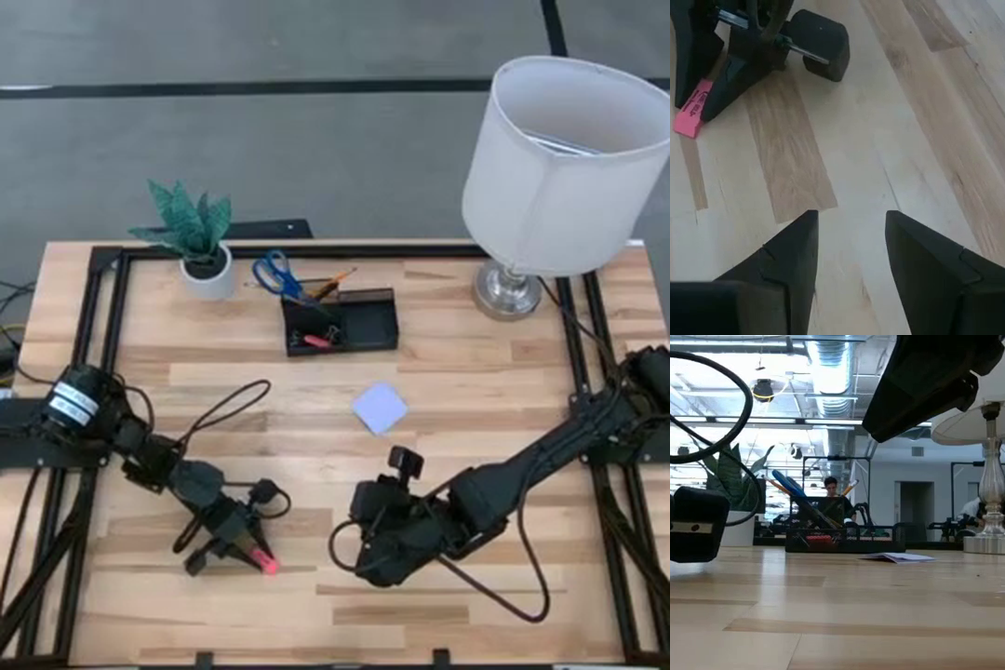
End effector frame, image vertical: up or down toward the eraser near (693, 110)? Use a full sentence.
In the camera picture, the vertical way to aim at the eraser near (693, 110) is up.
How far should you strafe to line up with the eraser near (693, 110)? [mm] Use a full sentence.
Relative to the jaws, the side-to-side position of the eraser near (693, 110) is 114 millimetres left.
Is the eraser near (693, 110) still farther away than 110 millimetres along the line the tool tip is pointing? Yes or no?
Yes
